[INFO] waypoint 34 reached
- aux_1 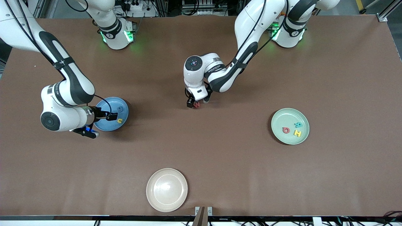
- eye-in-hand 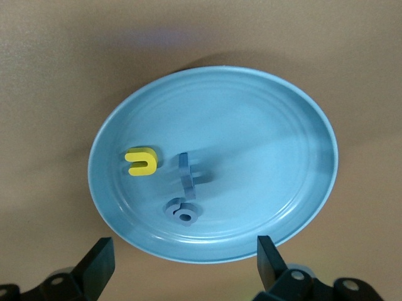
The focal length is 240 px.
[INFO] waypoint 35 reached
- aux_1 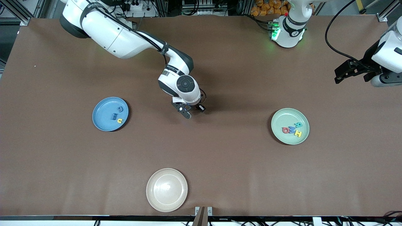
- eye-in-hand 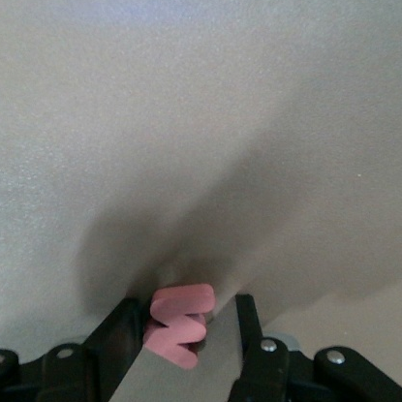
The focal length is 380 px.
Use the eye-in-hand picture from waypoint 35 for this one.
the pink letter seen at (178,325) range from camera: 5.7 in
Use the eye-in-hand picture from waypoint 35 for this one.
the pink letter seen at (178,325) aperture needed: 0.9 in
